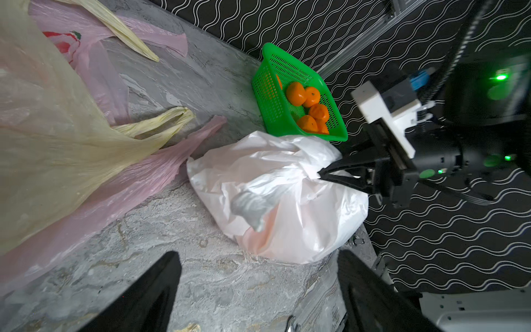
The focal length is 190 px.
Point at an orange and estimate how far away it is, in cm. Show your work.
Pixel: (312, 92)
Opposite edges: (310, 106), (313, 87)
Size in the image = sqrt((313 - 310)**2 + (106 - 87)**2) = 19 px
Real size ~ 6.9 cm
Depth = focal length * real size / size in the image = 190 * 6.9 / 19 = 69.0 cm
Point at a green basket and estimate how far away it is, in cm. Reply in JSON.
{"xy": [281, 114], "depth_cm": 44.4}
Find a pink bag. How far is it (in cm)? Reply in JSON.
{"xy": [144, 178], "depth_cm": 23.7}
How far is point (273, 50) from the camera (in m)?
0.507
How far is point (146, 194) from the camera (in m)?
0.234
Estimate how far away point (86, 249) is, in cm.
19.4
